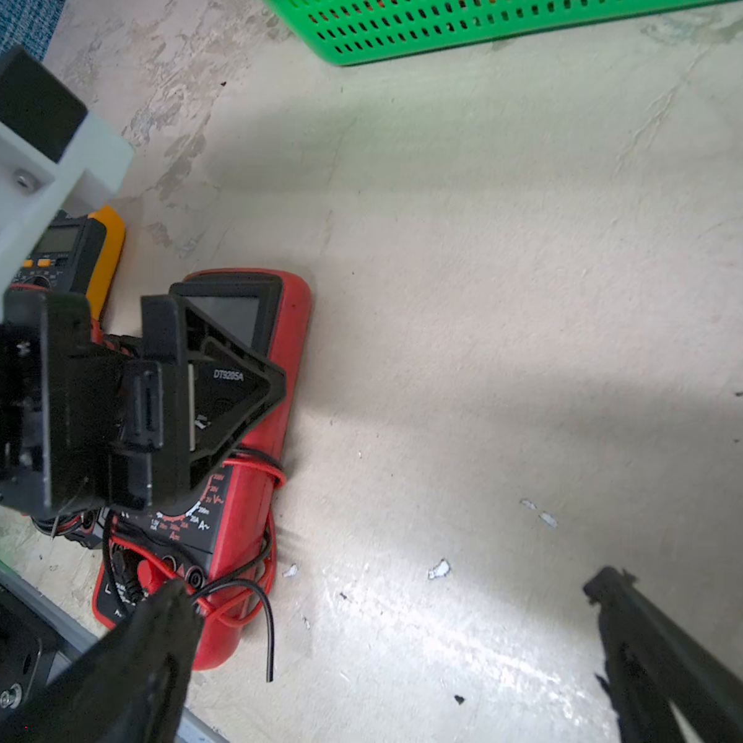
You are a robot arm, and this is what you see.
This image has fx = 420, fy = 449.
Suppose a robot drags the red multimeter at 204,535 a little to the left. Relative to the image, is that away from the centre or toward the centre?
away from the centre
An arrow drawn on the photo from the yellow multimeter at 72,261 to the red multimeter at 204,535 points which way horizontally, right or left?
right
Suppose the yellow multimeter at 72,261 was the goal and the gripper had been traveling to the left as the camera sees it. Has it overshot or stopped short?
stopped short
